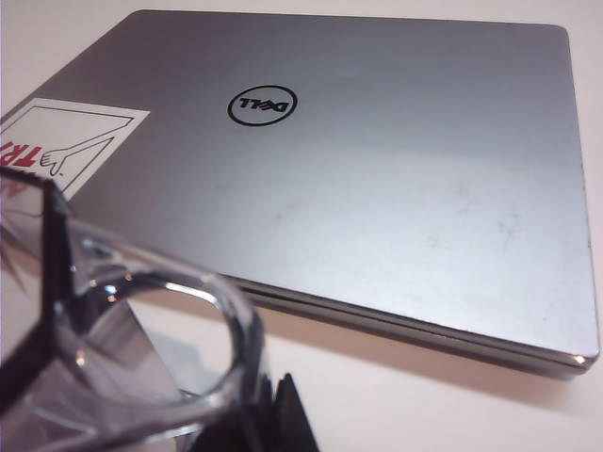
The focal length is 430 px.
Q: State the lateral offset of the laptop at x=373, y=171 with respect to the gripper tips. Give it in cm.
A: 3.7 cm to the right.
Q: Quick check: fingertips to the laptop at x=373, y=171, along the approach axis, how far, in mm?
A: 122 mm.
